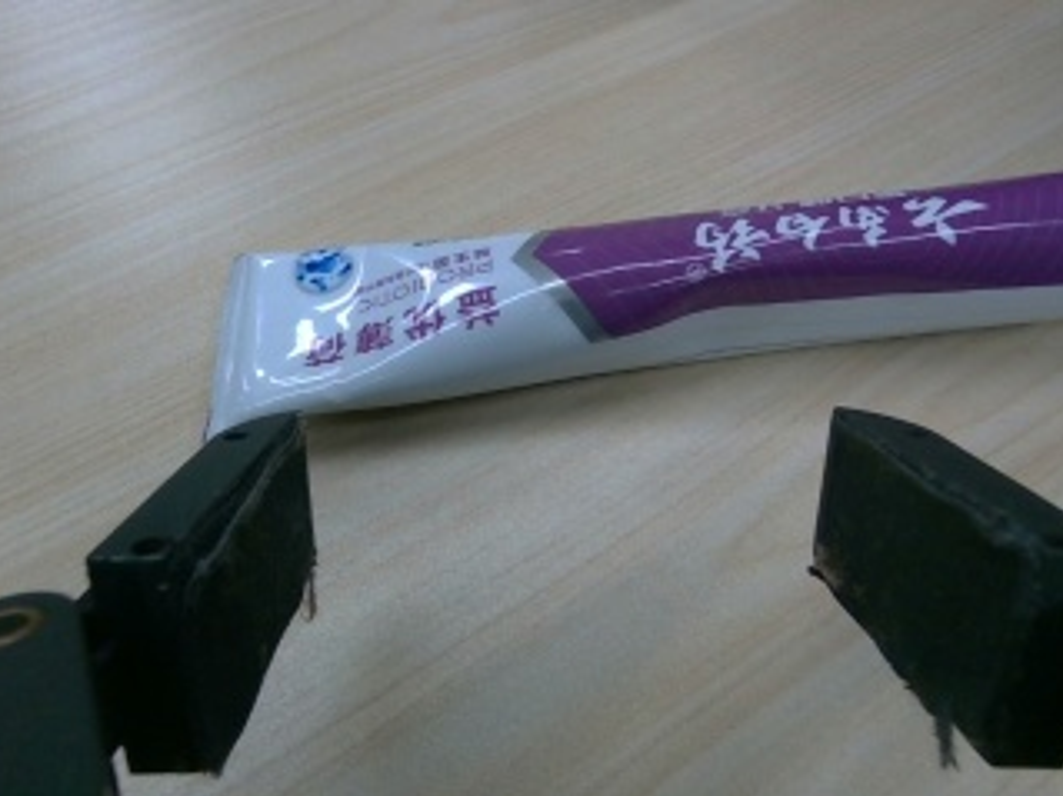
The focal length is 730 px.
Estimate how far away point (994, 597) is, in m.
0.07
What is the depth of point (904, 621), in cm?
7.9
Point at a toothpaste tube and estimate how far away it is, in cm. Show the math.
Location: (371, 324)
Opposite edges: (699, 215), (718, 354)
Apparent span = sqrt((718 - 699)**2 + (354 - 215)**2) = 140 px
Physical span ~ 2.8 cm
Distance = focal length * physical span / apparent span = 730 * 2.8 / 140 = 14.6 cm
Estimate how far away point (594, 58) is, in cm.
21.2
